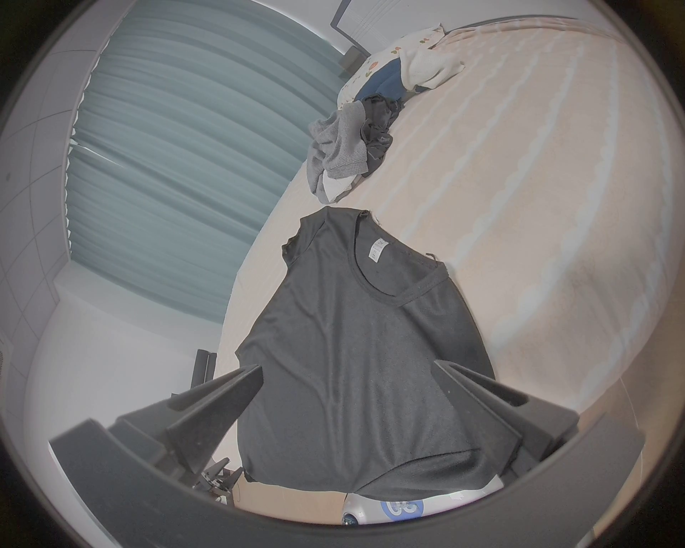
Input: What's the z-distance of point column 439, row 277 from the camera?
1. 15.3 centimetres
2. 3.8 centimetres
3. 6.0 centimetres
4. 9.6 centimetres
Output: 1.
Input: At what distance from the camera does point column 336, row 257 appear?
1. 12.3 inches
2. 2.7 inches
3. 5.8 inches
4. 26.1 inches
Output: 1.
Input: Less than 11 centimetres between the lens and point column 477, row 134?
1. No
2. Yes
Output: 1.
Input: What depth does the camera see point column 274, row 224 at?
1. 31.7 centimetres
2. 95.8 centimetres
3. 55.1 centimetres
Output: 2.
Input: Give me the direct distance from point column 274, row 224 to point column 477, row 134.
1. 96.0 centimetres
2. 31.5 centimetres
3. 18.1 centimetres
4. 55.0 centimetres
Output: 1.
